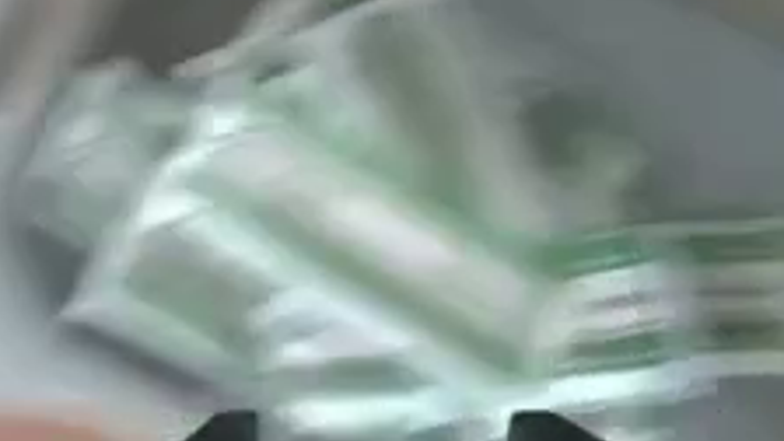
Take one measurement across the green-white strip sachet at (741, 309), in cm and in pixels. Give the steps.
True size ≈ 3.4 cm
Edges: (734, 223), (747, 376)
Apparent size = √((747 − 734)² + (376 − 223)²) = 154 px
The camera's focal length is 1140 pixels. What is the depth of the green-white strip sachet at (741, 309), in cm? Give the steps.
Depth = focal length × true size / apparent size = 1140 × 3.4 / 154 = 25.2 cm
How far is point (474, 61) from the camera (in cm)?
21.8
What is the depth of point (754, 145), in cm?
25.1
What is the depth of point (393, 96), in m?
0.215
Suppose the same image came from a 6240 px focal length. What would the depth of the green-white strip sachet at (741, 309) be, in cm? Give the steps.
Depth = focal length × true size / apparent size = 6240 × 3.4 / 154 = 137.8 cm
